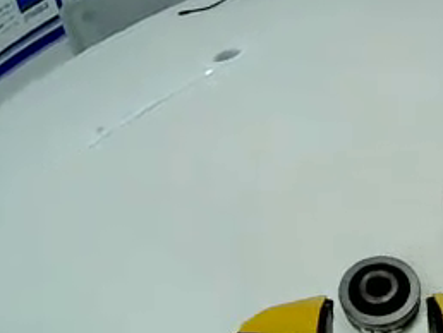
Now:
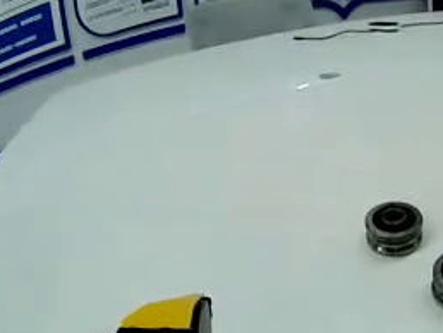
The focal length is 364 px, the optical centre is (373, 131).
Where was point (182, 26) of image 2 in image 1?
[62, 27]
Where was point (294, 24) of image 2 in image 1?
out of view
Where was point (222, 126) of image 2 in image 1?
[116, 160]
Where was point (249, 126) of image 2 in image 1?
[147, 153]
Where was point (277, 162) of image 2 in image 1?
[192, 206]
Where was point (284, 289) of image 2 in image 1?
out of view
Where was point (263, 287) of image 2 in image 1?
out of view
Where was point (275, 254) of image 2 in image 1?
out of view
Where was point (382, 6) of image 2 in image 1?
out of view
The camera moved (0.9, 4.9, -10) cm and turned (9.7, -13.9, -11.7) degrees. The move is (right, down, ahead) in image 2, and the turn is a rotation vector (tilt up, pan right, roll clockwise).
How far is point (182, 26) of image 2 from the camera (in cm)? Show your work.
Same point in image 1: (62, 27)
Lens distortion: too large to triangulate
Depth by eye ≈ 195.0 cm
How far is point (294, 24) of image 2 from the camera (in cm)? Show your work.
Same point in image 1: out of view, so can't triangulate
Depth by eye ≈ 120.2 cm
